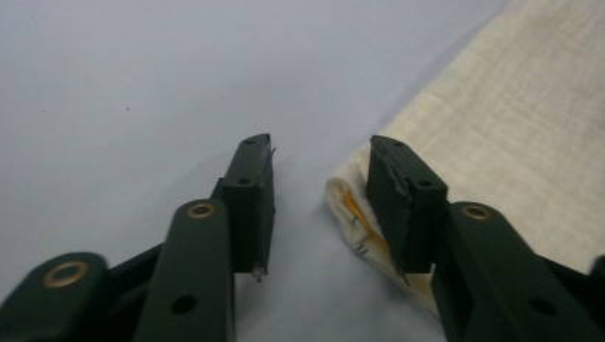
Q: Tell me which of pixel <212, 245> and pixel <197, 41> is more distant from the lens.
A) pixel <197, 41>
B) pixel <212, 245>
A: A)
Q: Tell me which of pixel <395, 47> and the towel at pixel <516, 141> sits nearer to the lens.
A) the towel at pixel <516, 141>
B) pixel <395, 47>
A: A)
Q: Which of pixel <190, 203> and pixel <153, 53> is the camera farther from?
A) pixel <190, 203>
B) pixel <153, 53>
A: B)
